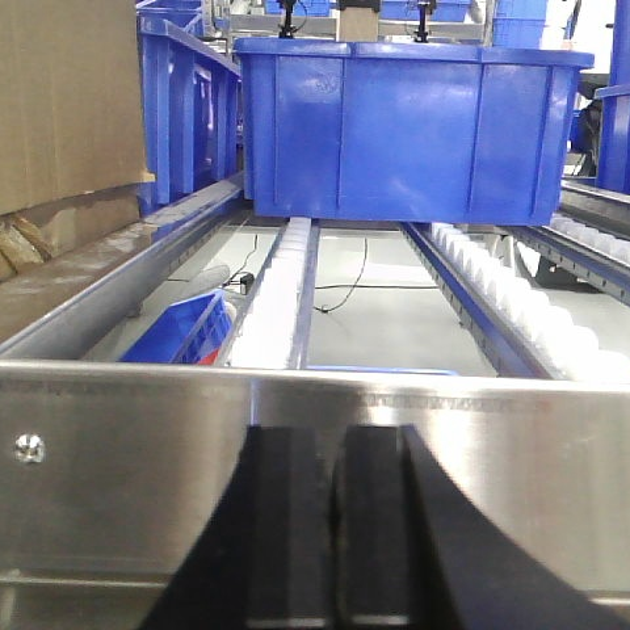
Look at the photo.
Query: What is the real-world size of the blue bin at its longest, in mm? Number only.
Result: 341
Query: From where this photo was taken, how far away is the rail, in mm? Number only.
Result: 205
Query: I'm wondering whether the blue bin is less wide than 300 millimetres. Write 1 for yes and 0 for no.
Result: 1
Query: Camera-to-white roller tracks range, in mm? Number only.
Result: 389
